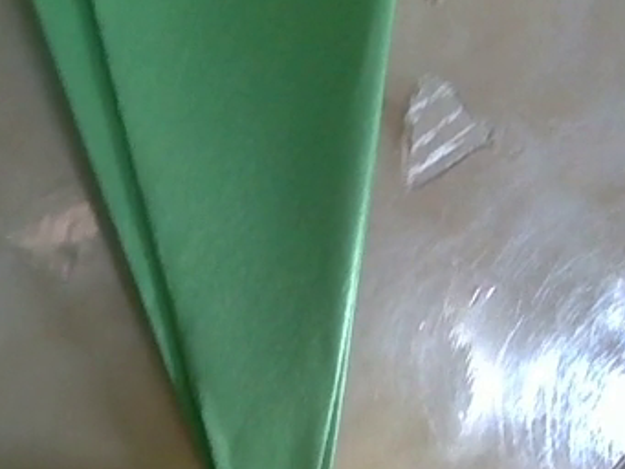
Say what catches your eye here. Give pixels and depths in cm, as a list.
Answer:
- green paper [252, 154]: 7.1 cm

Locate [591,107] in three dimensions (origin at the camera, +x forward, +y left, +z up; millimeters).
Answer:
(115, -44, 20)

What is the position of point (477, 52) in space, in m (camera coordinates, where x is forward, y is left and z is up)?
(0.093, -0.021, 0.023)

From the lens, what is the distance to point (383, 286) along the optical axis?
9.3 centimetres

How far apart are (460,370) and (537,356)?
2.2 centimetres

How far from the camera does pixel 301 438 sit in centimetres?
8.5

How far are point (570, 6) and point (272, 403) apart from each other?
0.230ft

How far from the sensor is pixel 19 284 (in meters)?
0.062

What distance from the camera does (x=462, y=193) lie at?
99 millimetres

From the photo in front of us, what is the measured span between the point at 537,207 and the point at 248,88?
60 millimetres

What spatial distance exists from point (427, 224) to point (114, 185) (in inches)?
1.78

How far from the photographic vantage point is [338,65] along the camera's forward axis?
2.92 inches

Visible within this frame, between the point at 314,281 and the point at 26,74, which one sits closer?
the point at 26,74

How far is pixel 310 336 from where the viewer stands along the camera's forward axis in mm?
81

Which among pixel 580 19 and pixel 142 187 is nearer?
pixel 142 187

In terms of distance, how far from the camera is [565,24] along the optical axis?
104mm

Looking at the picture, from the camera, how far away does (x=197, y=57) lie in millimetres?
65

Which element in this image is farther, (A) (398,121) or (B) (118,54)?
(A) (398,121)
